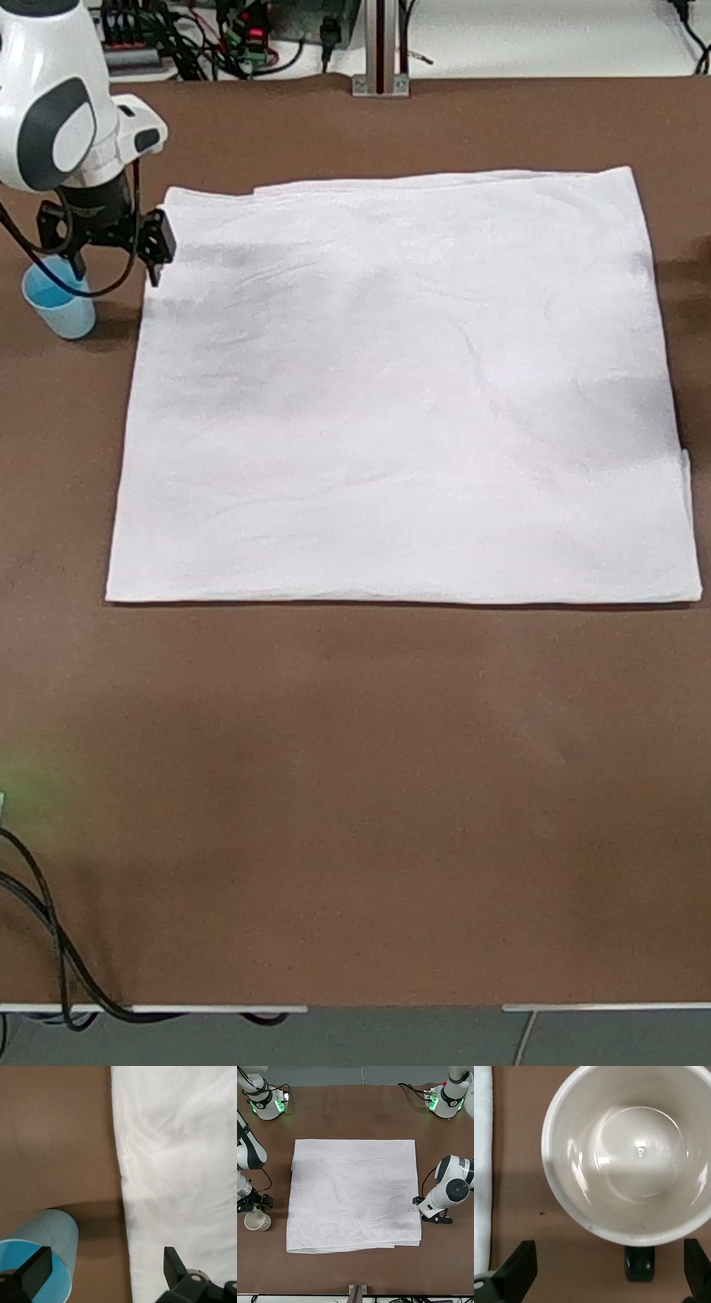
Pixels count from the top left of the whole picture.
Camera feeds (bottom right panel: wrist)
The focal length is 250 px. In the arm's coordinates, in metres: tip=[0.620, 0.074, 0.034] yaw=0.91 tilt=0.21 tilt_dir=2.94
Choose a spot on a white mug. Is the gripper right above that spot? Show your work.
White mug: pixel (642, 1146)
Spot straight below the gripper: (617, 1229)
Error right in the picture ≈ 0.021 m
Error up in the picture ≈ 0.067 m
Picture right, in the arm's axes = (cos(yaw), sin(yaw)) = (cos(0.91), sin(0.91)) = (0.614, 0.790)
Picture up, in the arm's axes = (-sin(yaw), cos(yaw)) = (-0.790, 0.614)
Move = error right × picture right + error up × picture up = 0.021 × (0.614, 0.790) + 0.067 × (-0.790, 0.614) = (-0.040, 0.058) m
Goal = tip + move = (0.620, 0.074) + (-0.040, 0.058) = (0.580, 0.132) m
Length of the move = √((-0.040)² + 0.058²) = 0.070 m
Lined up (within 0.02 m)? 0.070 ≥ 0.02, so no
